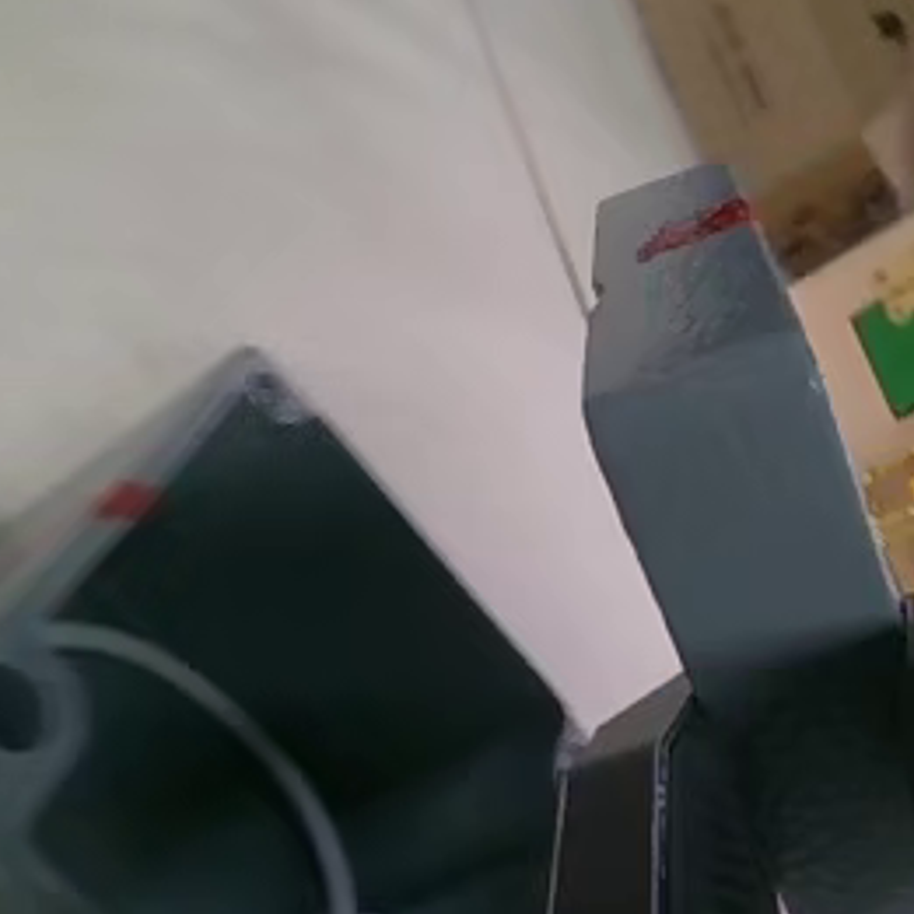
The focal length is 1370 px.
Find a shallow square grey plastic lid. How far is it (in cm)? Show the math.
Position in the image: (726, 442)
Opposite edges: (700, 701), (898, 630)
Span in the image = √((898 − 700)² + (701 − 630)²) = 210 px
True span ≈ 1.4 cm
Depth = focal length × true span / span in the image = 1370 × 1.4 / 210 = 9.1 cm
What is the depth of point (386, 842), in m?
0.17
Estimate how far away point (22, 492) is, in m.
0.16
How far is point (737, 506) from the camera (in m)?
0.09
